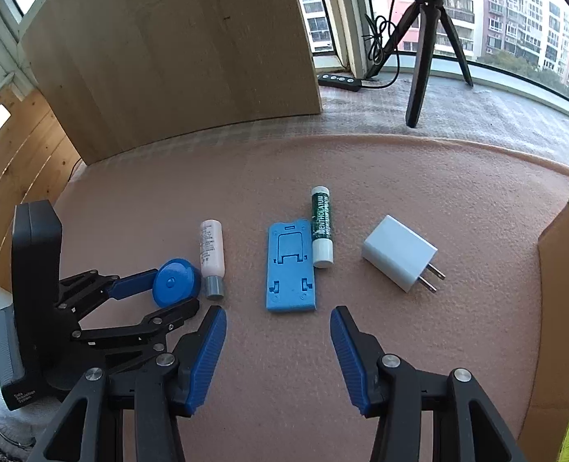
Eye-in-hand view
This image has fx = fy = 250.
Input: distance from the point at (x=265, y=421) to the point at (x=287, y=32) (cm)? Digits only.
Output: 36.6
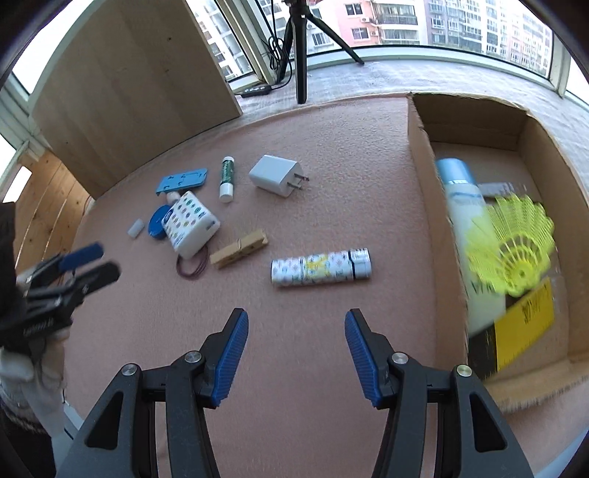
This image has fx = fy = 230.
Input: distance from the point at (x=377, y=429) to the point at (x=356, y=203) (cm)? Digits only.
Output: 19.3
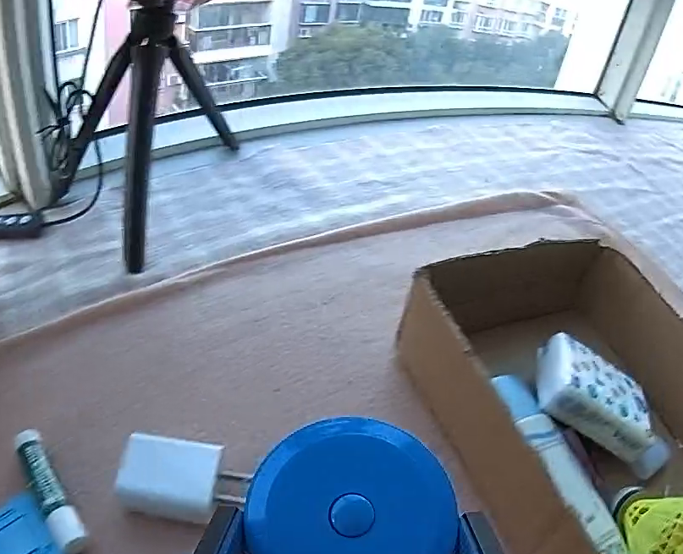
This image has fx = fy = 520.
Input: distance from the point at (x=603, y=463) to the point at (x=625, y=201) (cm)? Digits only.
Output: 44.7
